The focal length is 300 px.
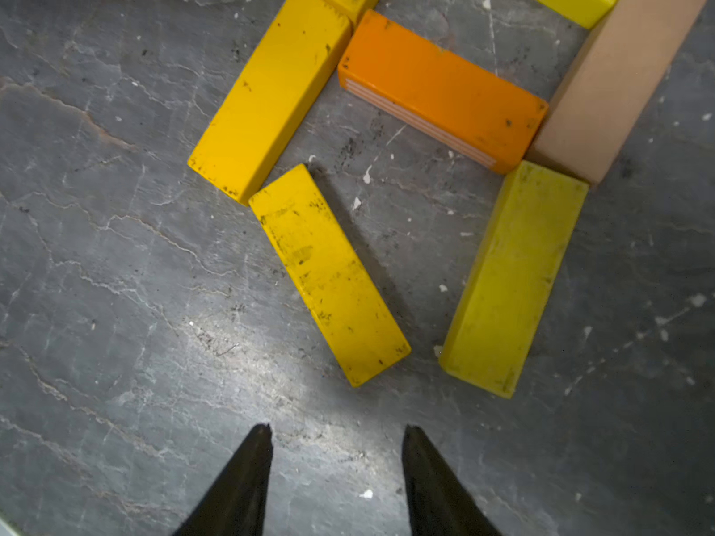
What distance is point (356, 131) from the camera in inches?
5.69

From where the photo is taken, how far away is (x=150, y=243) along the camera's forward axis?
14.4cm

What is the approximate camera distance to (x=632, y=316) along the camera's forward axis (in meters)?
0.142

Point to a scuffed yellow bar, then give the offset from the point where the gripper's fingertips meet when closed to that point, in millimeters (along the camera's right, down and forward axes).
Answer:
(328, 274), offset (-8, -48, 35)

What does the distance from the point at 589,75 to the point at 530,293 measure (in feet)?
0.287

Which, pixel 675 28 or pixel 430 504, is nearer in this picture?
pixel 430 504

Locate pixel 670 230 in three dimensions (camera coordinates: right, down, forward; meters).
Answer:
(0.139, -0.016, 0.143)

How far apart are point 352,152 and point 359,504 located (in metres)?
0.155

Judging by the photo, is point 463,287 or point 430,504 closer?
point 430,504

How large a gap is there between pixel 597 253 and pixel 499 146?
6.6cm

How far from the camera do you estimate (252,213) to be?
0.475 ft

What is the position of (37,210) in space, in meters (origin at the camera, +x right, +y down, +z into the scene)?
(-0.165, -0.028, 0.145)

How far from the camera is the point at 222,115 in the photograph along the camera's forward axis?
5.15 inches

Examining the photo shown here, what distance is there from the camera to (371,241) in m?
0.143

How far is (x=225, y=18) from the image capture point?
147 millimetres

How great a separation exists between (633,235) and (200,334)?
20.6cm

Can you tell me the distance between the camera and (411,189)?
0.469 ft

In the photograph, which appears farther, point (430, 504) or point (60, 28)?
point (60, 28)
